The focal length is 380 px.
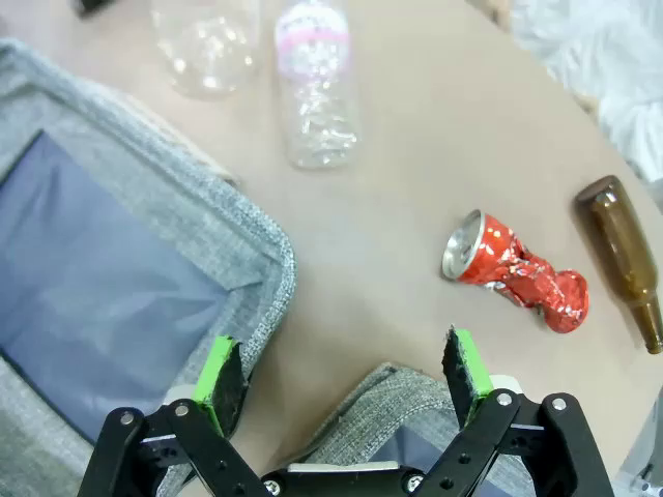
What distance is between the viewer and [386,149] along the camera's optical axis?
280 mm

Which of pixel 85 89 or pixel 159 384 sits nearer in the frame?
pixel 85 89

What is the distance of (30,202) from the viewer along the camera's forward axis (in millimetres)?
228

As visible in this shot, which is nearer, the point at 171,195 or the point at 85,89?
the point at 85,89

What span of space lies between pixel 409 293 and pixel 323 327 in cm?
6.8

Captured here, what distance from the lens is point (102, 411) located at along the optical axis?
0.224 meters

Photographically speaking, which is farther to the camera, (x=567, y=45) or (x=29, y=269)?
(x=567, y=45)

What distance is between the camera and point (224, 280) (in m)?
0.245

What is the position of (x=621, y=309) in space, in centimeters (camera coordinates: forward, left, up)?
(30.6, -29.8, -5.5)

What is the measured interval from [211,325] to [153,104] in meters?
0.177

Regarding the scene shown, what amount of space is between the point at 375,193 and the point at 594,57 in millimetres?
341

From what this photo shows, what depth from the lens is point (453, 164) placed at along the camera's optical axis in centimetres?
28.8

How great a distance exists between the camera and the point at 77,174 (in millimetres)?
237

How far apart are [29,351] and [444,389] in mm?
311

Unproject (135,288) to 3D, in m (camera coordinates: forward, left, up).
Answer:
(0.238, 0.137, -0.023)

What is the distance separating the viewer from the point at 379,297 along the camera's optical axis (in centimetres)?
26.9

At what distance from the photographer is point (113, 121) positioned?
0.179 meters

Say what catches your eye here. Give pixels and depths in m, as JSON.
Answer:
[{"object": "basket", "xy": [386, 396], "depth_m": 0.239}, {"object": "table", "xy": [415, 156], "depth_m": 0.283}, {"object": "brown bottle", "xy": [622, 254], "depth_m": 0.274}, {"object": "red can", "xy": [515, 271], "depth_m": 0.236}]
